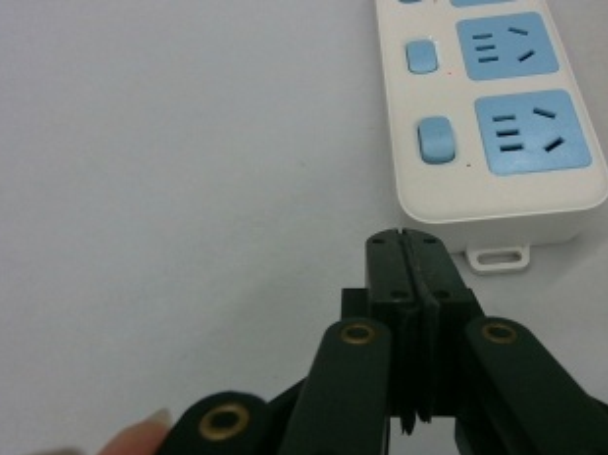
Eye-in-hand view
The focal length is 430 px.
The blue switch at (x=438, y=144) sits 15cm from the camera.
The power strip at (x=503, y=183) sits 14cm from the camera.
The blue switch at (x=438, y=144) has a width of 1cm.
